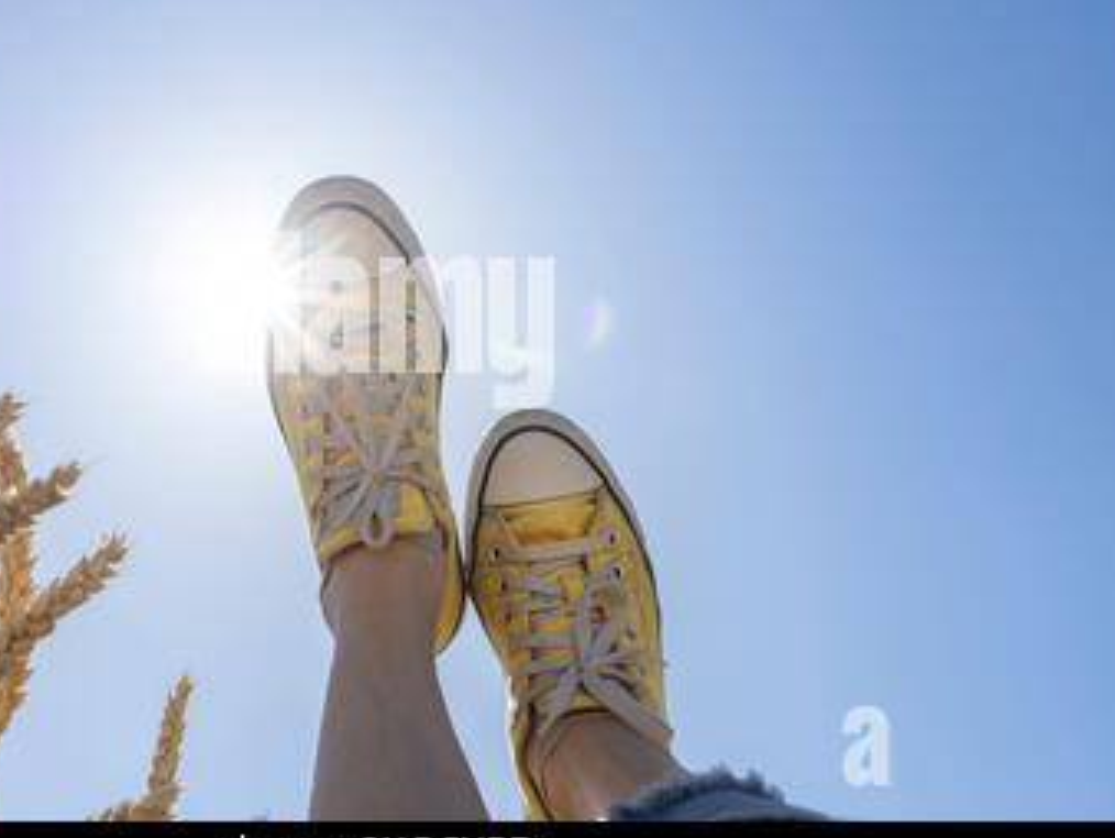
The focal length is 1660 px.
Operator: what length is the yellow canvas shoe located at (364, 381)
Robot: My estimate is 25.3 centimeters.
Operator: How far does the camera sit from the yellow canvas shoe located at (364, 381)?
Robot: Looks like 85.5 centimeters.
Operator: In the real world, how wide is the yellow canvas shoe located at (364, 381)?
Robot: About 9.1 centimeters, judging by the image.
